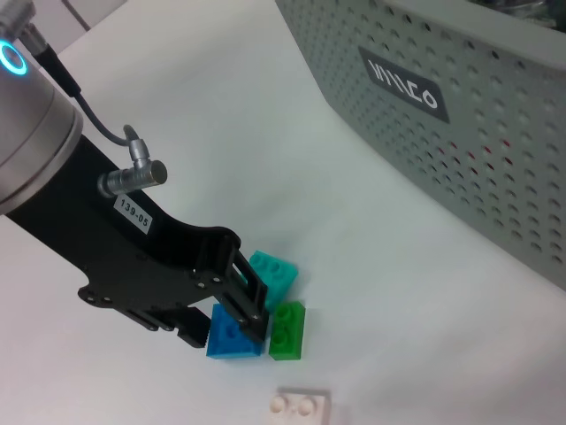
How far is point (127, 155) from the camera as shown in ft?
1.563

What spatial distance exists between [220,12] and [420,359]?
0.424m

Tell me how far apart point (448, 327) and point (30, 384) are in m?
0.282

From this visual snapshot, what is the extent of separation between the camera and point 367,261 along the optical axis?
0.311 metres

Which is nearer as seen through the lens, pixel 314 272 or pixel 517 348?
pixel 517 348

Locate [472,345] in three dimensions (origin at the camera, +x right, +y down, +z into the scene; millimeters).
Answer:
(89, 63, 260)

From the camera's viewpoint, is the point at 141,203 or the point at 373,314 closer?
the point at 141,203

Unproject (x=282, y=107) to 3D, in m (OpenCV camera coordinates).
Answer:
(-0.005, -0.085, 0.425)

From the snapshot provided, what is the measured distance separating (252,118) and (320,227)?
13.7 centimetres

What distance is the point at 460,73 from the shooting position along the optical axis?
0.187 metres

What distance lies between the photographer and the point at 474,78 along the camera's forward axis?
0.182 m

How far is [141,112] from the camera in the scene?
50.9cm

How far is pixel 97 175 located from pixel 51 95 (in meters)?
0.034

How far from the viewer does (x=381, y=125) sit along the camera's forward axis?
0.970 ft

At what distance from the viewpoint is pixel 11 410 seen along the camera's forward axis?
36.4 centimetres

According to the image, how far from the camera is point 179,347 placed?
1.095 ft
